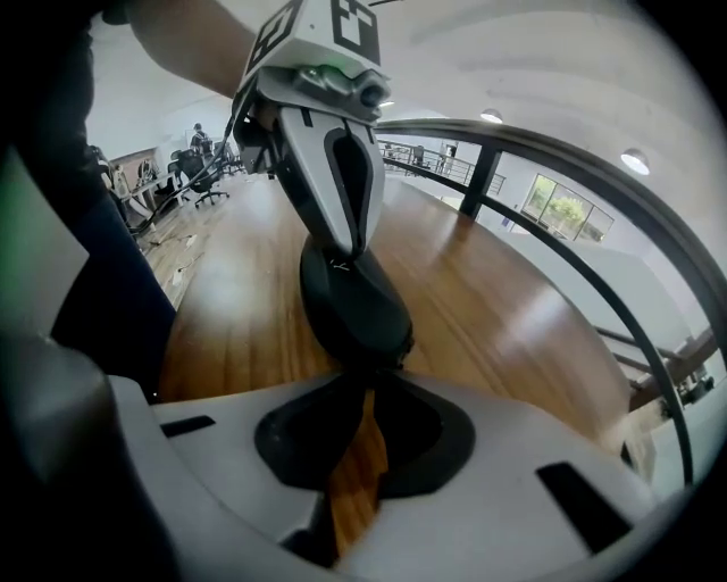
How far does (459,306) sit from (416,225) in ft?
0.67

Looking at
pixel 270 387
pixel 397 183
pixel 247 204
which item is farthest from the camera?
pixel 397 183

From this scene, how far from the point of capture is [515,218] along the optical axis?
38.0 centimetres

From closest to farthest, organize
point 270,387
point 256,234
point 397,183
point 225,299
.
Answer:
point 270,387 < point 225,299 < point 256,234 < point 397,183

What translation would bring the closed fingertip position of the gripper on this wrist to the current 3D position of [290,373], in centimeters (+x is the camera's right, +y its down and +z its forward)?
(-5.0, 1.2, 0.7)

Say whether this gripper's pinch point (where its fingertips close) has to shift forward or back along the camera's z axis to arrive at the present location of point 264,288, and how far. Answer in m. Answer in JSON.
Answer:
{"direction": "forward", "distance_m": 0.064}

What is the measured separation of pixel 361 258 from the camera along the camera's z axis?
0.13 metres

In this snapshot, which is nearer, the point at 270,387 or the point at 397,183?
the point at 270,387

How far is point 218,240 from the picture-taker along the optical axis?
232mm

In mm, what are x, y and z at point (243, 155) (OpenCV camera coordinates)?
(-116, -124, 117)

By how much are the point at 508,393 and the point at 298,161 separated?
23.0cm

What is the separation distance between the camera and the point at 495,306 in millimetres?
182

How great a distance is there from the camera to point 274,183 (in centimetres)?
49.9

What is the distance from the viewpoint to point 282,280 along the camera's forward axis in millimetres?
181

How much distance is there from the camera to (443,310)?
6.69 inches

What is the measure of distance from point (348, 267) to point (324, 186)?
55mm

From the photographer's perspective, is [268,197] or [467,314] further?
[268,197]

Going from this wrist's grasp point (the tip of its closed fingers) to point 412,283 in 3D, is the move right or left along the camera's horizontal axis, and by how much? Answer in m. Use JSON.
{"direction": "right", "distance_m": 0.061}

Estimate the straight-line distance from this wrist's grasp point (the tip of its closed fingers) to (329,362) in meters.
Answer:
0.03

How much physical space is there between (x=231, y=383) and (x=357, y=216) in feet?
0.52

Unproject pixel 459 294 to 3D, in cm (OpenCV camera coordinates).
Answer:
(11.0, 1.0, 19.0)

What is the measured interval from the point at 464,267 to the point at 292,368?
24.9cm

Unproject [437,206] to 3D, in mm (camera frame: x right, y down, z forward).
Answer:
(204, -232, 447)

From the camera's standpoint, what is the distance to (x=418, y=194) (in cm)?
51.5

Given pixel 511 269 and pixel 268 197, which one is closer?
pixel 511 269

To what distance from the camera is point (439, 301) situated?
0.18 meters
